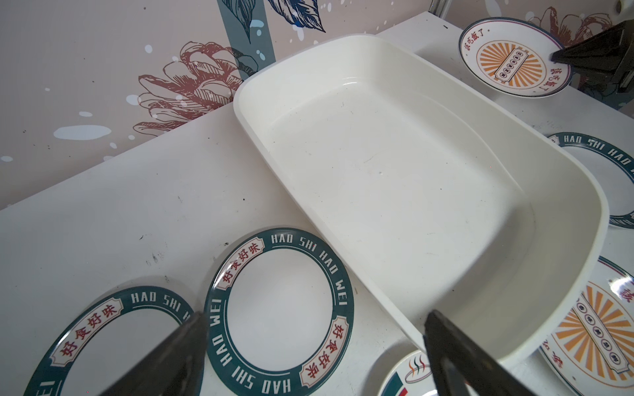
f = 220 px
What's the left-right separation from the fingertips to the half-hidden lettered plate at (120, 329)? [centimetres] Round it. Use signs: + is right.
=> -23
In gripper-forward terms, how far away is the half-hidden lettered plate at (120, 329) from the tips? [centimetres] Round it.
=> 11
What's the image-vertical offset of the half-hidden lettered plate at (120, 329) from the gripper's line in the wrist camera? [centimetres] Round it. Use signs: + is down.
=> 17
